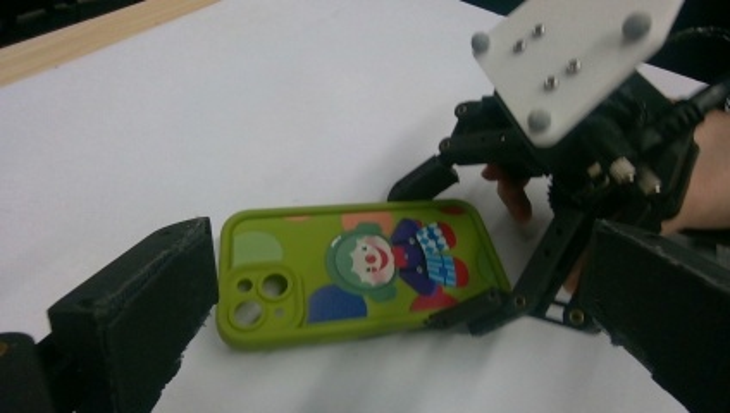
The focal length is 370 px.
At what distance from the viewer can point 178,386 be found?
0.541 feet

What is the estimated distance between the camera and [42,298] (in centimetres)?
18.2

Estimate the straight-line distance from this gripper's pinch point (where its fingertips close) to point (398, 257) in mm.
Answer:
94

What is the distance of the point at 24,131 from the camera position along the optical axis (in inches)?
9.90

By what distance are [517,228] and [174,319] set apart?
22.6 cm

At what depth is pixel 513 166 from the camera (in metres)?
0.21

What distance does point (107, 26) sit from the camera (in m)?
0.39

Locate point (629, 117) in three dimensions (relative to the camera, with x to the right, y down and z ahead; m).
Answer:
(0.111, -0.037, 0.155)

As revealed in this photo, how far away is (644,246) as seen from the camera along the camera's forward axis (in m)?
0.07

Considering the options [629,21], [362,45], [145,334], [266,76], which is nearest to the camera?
[145,334]

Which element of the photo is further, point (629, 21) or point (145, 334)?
point (629, 21)

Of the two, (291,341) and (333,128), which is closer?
(291,341)

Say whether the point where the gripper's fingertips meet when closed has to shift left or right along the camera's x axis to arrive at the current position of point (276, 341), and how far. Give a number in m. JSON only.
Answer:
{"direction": "left", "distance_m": 0.051}

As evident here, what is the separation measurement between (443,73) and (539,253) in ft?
0.82

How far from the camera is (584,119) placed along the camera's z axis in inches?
5.95

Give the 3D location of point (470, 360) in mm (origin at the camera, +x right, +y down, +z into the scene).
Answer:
(55, 79, 188)

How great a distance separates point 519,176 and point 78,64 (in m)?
0.35

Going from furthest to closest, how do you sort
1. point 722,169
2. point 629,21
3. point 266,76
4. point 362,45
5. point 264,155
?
point 362,45
point 266,76
point 264,155
point 722,169
point 629,21

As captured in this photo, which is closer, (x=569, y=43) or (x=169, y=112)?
(x=569, y=43)

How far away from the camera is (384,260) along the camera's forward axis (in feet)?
0.66

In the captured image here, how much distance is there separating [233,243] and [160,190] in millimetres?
71

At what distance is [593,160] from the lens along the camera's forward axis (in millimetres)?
154

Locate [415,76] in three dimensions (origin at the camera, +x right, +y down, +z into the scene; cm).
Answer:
(5.0, -12.2, 35.3)

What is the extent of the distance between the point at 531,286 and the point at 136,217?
0.21 meters

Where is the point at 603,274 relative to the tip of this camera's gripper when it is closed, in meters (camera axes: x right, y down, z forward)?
(0.042, 0.008, -0.031)

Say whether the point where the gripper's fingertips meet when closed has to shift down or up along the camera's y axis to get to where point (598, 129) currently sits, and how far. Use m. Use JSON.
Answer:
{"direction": "up", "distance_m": 0.037}

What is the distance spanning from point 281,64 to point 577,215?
10.99 inches
